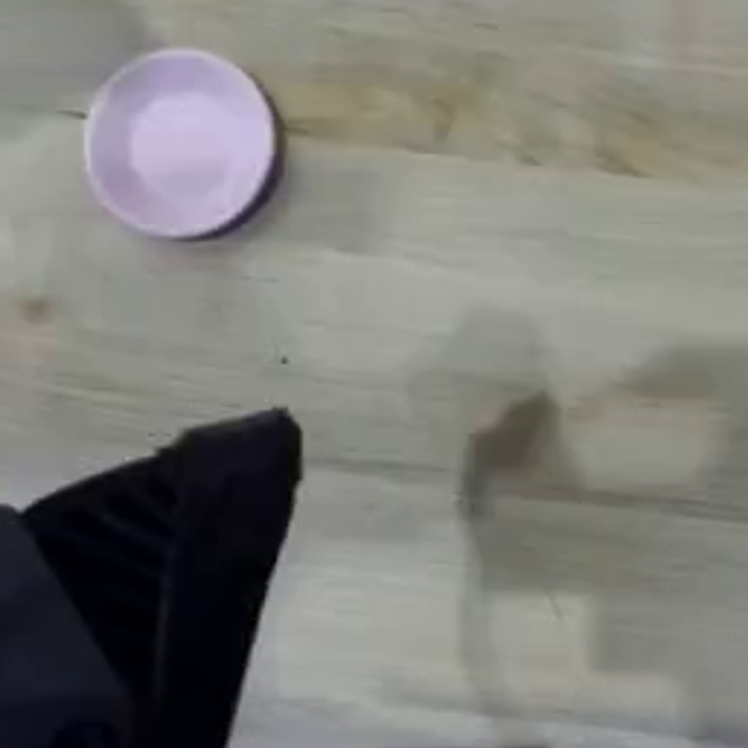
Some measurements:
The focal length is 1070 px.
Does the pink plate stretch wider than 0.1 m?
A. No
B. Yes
A. No
